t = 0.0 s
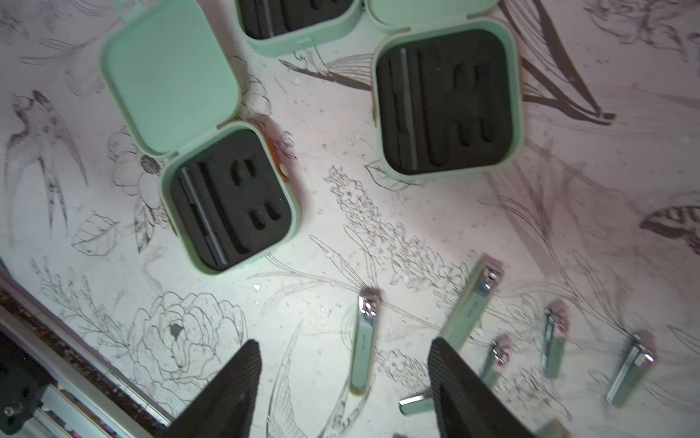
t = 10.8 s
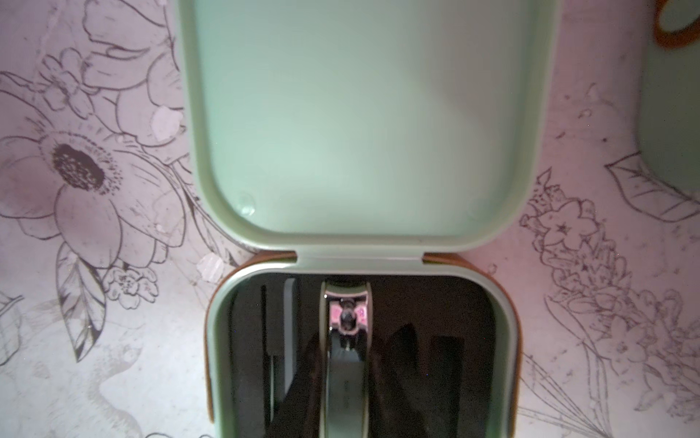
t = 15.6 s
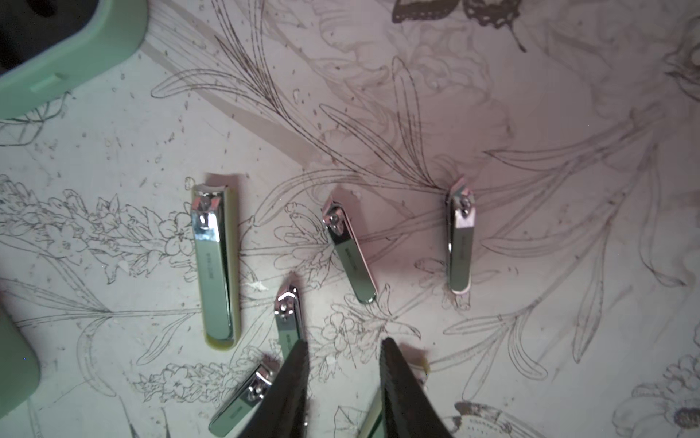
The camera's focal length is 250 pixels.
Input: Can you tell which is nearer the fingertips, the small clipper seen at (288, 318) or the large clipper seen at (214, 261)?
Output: the small clipper
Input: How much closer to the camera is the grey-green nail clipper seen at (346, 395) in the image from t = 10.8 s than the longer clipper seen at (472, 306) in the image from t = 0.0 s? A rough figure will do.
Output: 0.13 m
